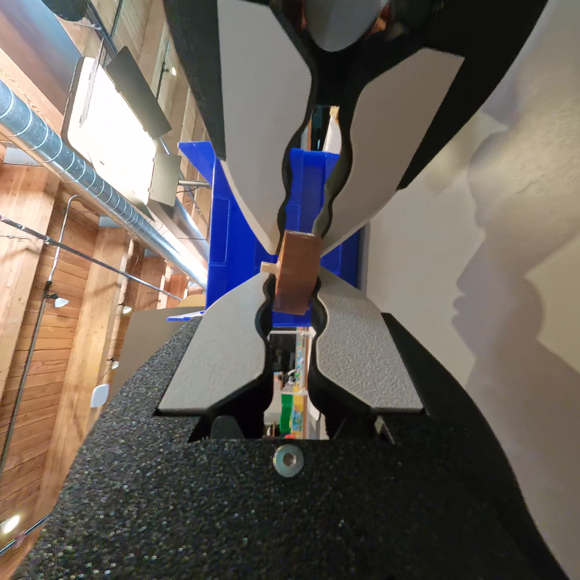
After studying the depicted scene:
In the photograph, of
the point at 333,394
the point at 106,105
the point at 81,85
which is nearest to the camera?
the point at 333,394

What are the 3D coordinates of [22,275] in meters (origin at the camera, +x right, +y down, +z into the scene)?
(-2.261, -0.113, 2.128)

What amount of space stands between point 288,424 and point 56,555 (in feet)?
6.985

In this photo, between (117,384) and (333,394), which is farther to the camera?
(117,384)

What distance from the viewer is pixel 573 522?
78 mm

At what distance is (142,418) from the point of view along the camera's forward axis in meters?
0.061

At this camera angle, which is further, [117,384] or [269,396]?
[117,384]

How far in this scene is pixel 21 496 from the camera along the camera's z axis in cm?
258.9

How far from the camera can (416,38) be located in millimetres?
67

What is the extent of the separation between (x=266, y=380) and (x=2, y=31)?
9.884ft

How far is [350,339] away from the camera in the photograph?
0.271ft

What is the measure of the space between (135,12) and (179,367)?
6.216 m

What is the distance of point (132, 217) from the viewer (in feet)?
9.635

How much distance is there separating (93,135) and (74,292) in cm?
347.1

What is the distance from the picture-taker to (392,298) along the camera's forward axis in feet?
0.697

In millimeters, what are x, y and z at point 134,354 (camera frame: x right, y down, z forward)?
(-446, 189, 720)

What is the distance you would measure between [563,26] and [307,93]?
0.344 feet

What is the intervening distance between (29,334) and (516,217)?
3.774 metres

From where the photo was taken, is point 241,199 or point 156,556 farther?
point 241,199

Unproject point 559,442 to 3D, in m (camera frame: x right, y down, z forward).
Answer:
(0.092, 0.052, 0.084)

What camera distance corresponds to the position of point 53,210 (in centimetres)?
280.2

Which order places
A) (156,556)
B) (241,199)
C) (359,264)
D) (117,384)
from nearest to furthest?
(156,556), (241,199), (359,264), (117,384)

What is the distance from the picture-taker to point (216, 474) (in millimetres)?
48
